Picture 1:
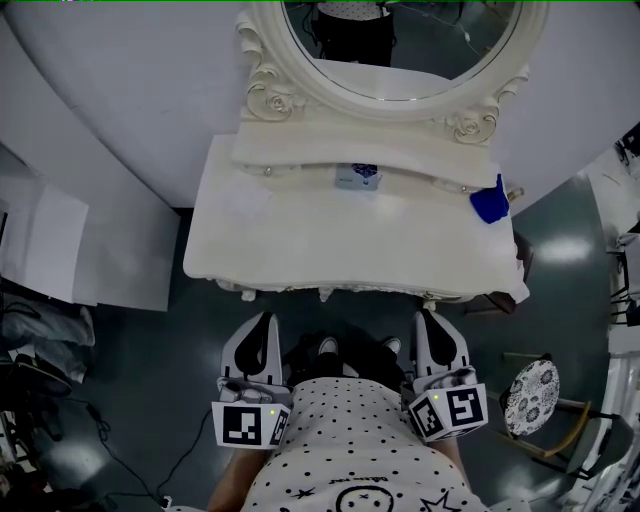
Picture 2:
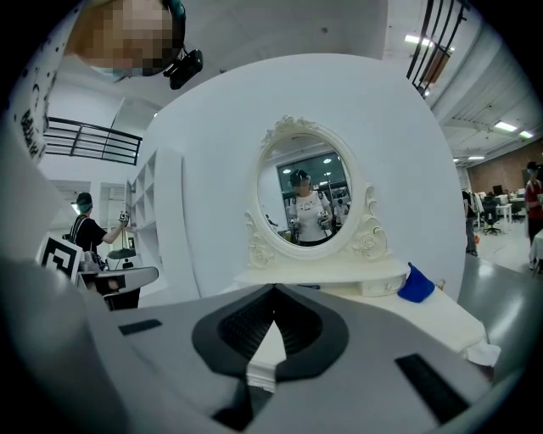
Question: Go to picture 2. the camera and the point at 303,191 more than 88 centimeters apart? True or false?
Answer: False

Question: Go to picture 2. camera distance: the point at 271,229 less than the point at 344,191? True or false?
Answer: False

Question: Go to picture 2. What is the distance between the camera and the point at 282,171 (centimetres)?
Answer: 63.0

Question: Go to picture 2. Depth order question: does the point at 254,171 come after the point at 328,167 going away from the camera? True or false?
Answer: True

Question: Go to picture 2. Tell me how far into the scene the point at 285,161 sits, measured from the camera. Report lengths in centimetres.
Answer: 61.9

